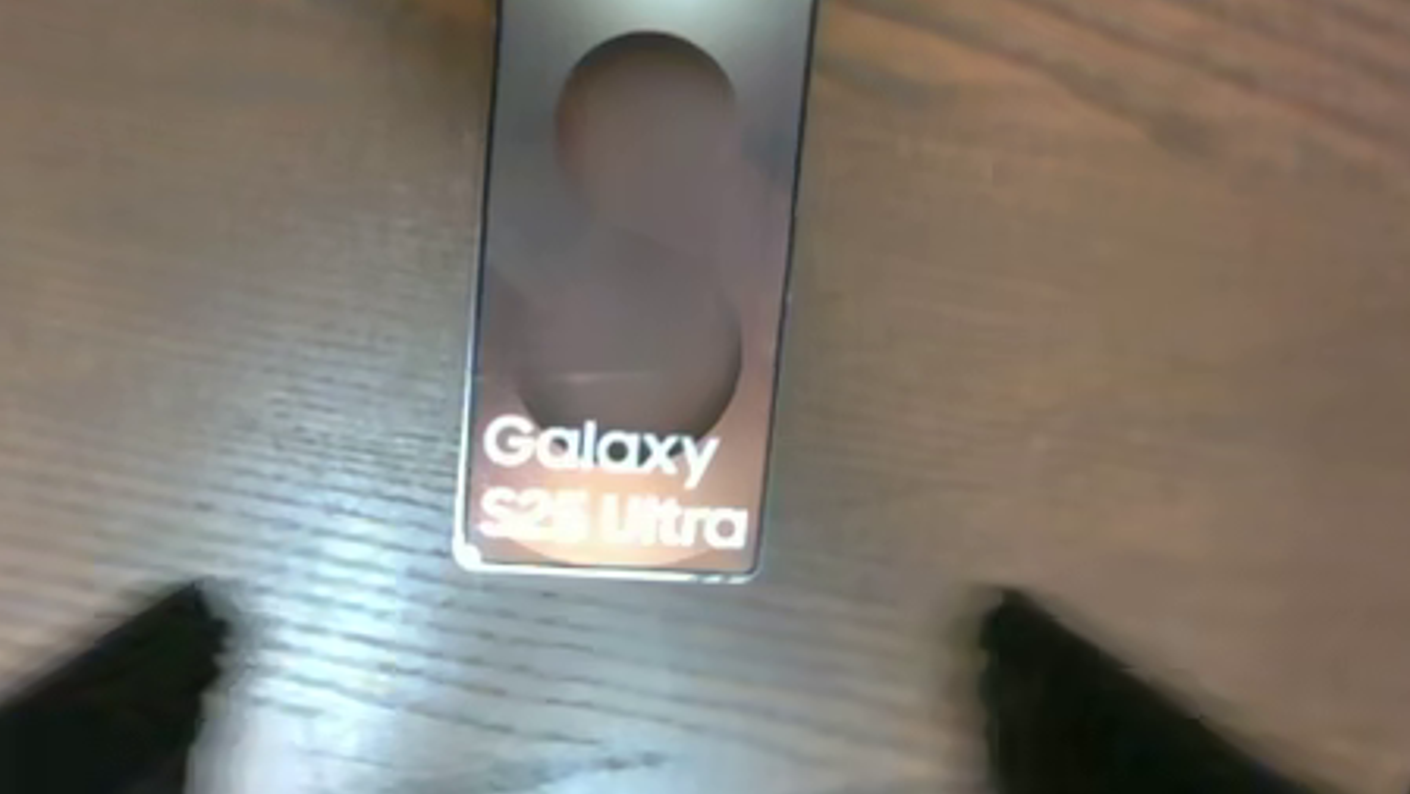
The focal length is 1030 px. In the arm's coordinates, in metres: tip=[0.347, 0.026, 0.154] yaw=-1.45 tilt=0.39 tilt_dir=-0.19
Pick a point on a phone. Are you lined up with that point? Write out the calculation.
Phone: pixel (639, 230)
Going straight down, the gripper lands at: (521, 365)
Offset right in the image: about 0.028 m
Offset up in the image: about 0.033 m
Image right, in the arm's axes = (cos(yaw), sin(yaw)) = (cos(-1.45), sin(-1.45)) = (0.121, -0.993)
Image up, in the arm's axes = (-sin(yaw), cos(yaw)) = (0.993, 0.121)
Move = offset right * image right + offset up * image up = 0.028 * (0.121, -0.993) + 0.033 * (0.993, 0.121) = (0.036, -0.024) m
Goal = tip + move = (0.347, 0.026) + (0.036, -0.024) = (0.383, 0.002) m
Distance to move = sqrt(0.036^2 + (-0.024)^2) = 0.043 m
Lined up (within 0.02 m)? 0.043 >= 0.02, so no
